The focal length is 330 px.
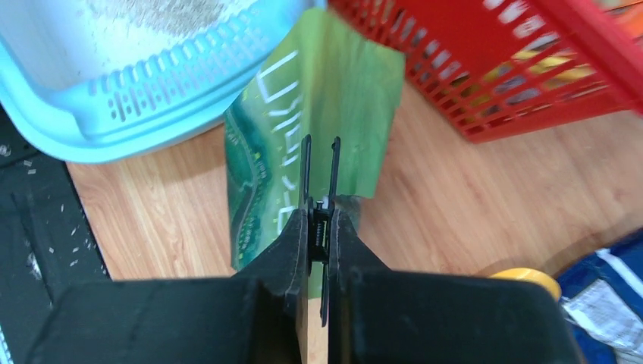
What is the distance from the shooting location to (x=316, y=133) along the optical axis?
0.211 m

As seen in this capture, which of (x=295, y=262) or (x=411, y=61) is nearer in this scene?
(x=295, y=262)

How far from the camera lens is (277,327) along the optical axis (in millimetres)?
56

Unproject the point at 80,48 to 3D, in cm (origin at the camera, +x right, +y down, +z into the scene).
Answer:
(-30.1, -16.6, 40.8)

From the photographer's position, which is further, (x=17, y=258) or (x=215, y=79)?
(x=17, y=258)

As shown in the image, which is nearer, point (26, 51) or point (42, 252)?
point (26, 51)

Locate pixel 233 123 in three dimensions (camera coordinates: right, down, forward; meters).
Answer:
(-0.072, -0.047, 0.274)

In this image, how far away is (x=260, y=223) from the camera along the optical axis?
0.824 feet

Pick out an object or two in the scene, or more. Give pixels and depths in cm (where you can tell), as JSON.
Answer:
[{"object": "bag", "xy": [334, 91], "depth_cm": 22.6}, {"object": "litter", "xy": [166, 11]}, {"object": "black spring clip", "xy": [306, 167]}]

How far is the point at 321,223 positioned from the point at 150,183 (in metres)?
0.326

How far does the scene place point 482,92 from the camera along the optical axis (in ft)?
1.038

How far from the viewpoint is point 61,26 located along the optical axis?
41.1 centimetres

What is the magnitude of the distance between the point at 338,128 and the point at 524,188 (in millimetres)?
318

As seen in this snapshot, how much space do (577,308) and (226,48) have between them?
0.333 metres

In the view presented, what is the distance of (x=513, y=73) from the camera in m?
0.269

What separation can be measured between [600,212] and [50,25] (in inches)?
29.45

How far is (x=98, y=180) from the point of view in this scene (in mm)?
389

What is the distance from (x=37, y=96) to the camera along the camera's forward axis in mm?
282
